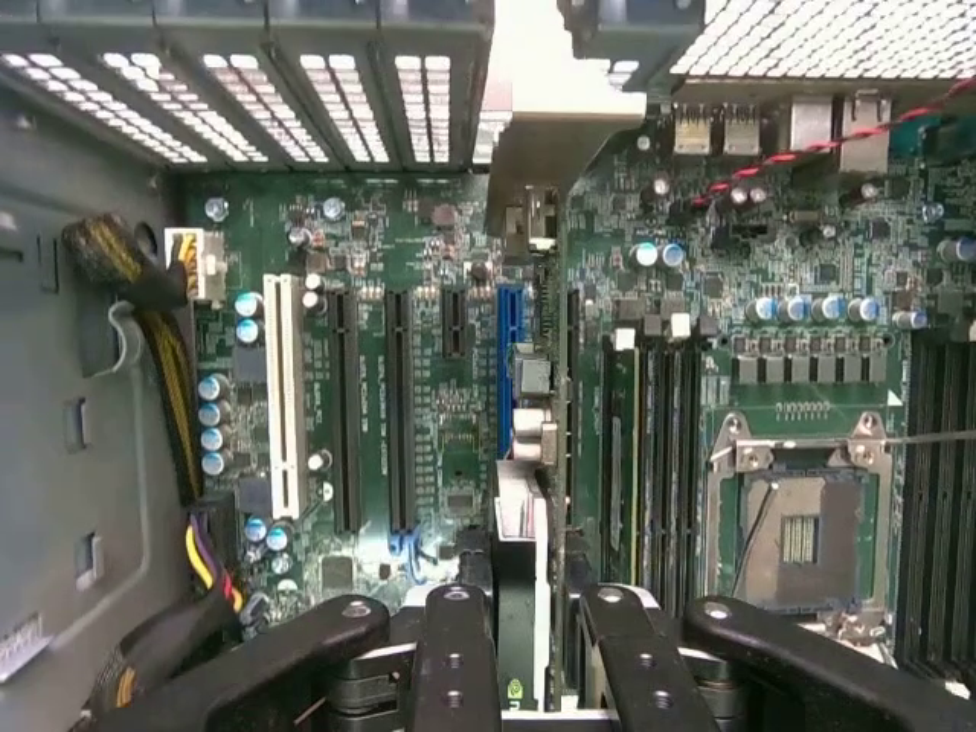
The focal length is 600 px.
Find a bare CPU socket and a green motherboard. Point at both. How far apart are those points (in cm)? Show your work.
Bare CPU socket: pixel (802, 532), depth ≈ 23.7 cm
Green motherboard: pixel (427, 458), depth ≈ 22.6 cm
Difference across the image ≈ 15.1 cm
Depth difference = 23.7 - 22.6 = 1.1 cm
Distance = √(difference across the image² + depth difference²) = √(15.1² + 1.1²) = 15.1 cm
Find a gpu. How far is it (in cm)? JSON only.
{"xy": [522, 572], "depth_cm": 12.6}
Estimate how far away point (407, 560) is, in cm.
22.8
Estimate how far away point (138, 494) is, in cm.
19.0
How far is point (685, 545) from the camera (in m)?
0.234
